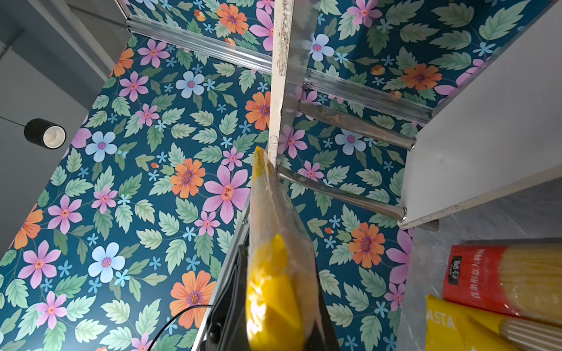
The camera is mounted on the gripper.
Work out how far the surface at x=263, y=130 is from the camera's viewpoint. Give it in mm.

~716 mm.

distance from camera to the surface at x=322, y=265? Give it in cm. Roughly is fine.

~63 cm.

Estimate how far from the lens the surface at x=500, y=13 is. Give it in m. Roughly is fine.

~0.45 m.

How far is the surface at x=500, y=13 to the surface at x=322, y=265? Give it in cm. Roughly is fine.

~59 cm.

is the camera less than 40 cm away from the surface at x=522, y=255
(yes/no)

Yes.

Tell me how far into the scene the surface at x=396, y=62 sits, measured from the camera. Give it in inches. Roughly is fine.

~24 in.

